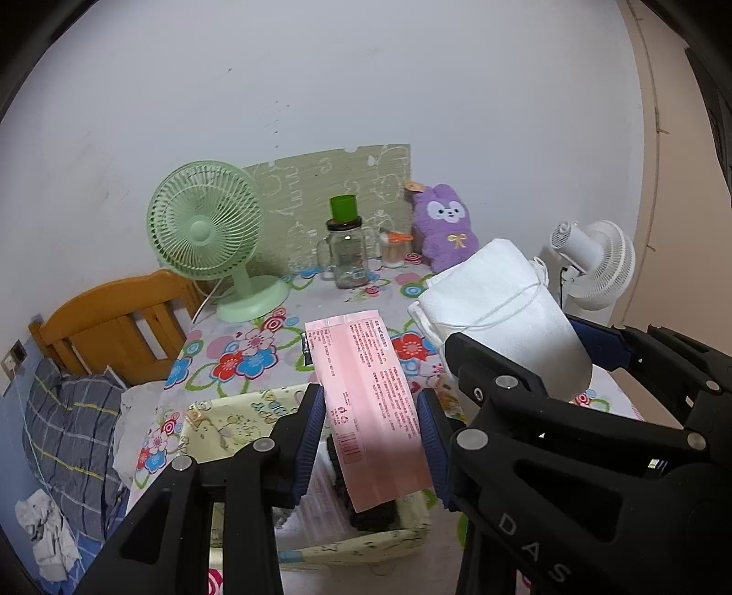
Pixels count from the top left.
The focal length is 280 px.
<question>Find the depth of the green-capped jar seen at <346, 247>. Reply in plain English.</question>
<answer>From the lens, the green-capped jar seen at <346, 247> is about 54.1 centimeters away.</answer>
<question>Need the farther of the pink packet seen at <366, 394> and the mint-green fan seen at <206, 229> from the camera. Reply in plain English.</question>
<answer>Comparing the pink packet seen at <366, 394> with the mint-green fan seen at <206, 229>, the object at greater depth is the mint-green fan.</answer>
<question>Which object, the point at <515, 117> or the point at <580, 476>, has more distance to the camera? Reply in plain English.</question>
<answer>Comparing the point at <580, 476> and the point at <515, 117>, the more distant object is the point at <515, 117>.</answer>
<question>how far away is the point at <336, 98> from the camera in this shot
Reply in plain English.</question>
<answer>Seen from the camera, the point at <336, 98> lies at a depth of 47.7 centimeters.</answer>
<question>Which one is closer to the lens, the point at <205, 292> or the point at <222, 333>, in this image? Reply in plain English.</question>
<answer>Comparing how far the point at <205, 292> and the point at <222, 333> are from the camera, the nearer is the point at <222, 333>.</answer>
